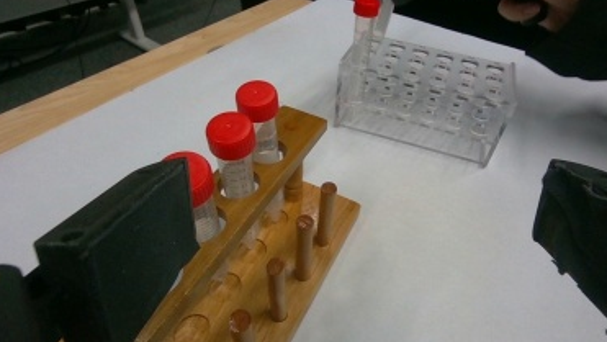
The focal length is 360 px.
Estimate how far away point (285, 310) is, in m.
0.204
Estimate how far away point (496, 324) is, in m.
0.230
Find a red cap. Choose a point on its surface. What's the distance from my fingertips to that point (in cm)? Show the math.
Where the fingertips would meet: pixel (360, 182), depth ≈ 11.4 cm
Red cap: pixel (257, 94), depth ≈ 17.5 cm
Ahead = object depth − fingertip depth = 17.5 − 11.4 = 6.1 cm
Right of the fingertips ≈ -4.5 cm
Down from the fingertips ≈ -3.9 cm
Distance = √(ahead² + right² + down²) = √(6.1² + (-4.5)² + (-3.9)²) = 8.5 cm
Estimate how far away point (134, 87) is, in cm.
43.6
